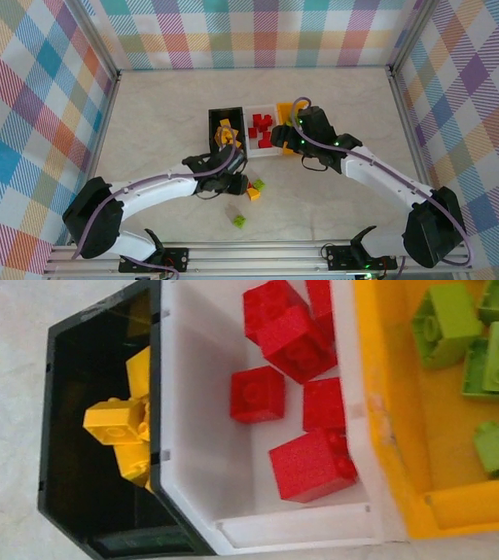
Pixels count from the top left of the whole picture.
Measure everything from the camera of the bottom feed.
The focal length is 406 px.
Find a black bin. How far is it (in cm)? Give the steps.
Location: (76, 465)
Opposite edges: (84, 310), (132, 559)
Span in pixels = √((132 - 84)² + (559 - 310)²) = 254 px
Real span ≈ 18.2 cm
Distance from the camera = focal length · real span / span in pixels = 406 · 18.2 / 254 = 29.1 cm
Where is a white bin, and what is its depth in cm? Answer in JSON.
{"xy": [207, 460], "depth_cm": 24.7}
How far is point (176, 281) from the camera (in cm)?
24.6
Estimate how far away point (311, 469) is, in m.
0.232
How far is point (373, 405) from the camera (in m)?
0.168
